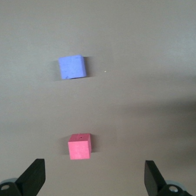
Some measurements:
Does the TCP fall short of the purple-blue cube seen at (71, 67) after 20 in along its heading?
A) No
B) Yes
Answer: A) No
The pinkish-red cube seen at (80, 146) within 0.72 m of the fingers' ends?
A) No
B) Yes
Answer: B) Yes
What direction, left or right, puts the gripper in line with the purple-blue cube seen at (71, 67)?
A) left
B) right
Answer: A) left
